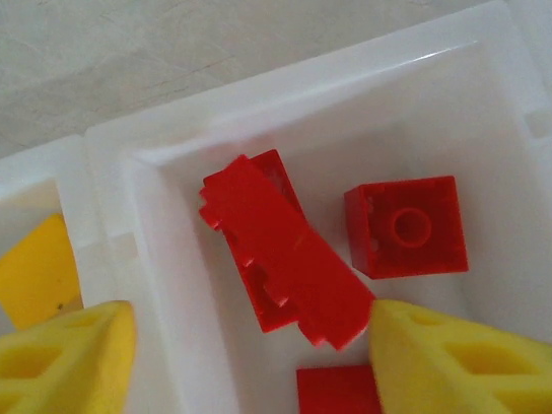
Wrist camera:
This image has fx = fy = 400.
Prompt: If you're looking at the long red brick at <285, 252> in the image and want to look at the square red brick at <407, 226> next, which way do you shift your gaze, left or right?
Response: right

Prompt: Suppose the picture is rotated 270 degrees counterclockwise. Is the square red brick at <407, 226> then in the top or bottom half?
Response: bottom

